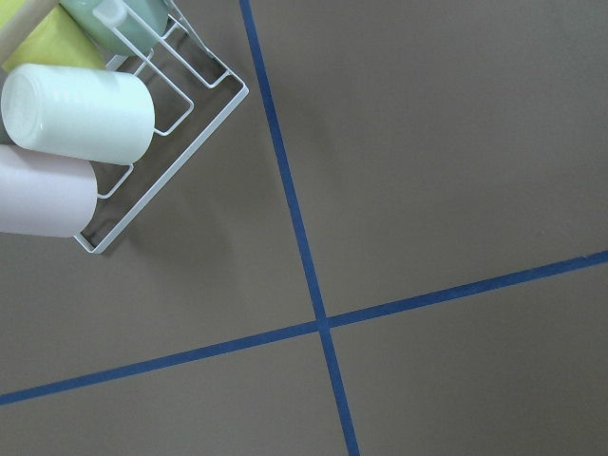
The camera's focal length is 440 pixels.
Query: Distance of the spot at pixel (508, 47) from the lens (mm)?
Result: ~401 mm
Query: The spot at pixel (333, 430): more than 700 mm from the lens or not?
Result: no
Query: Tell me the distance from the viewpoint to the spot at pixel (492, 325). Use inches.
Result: ~14.9 in
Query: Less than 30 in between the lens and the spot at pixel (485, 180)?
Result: yes
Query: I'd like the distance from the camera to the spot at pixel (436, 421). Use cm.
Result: ~37.9 cm
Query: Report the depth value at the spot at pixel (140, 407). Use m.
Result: ~0.422 m
